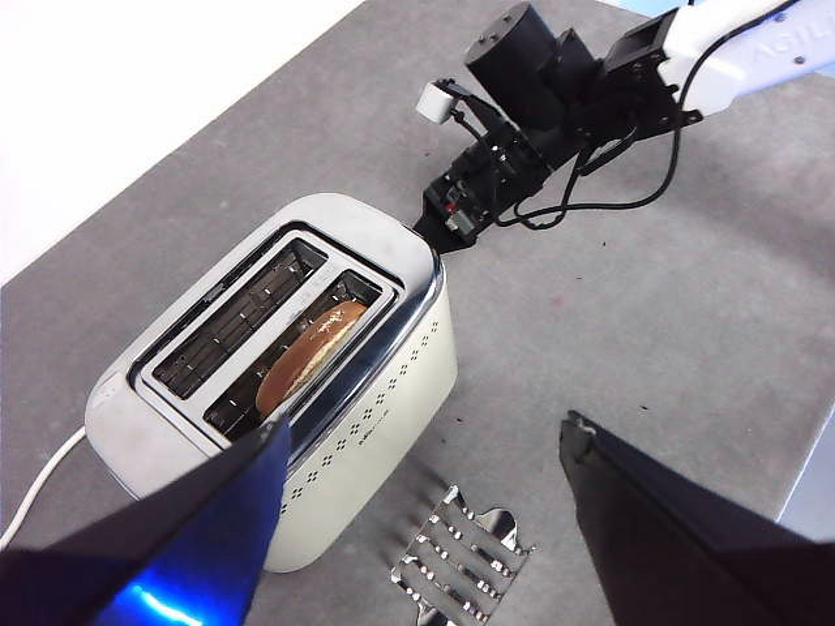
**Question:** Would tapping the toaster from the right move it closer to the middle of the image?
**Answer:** no

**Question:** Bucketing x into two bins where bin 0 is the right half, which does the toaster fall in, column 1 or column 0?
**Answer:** column 1

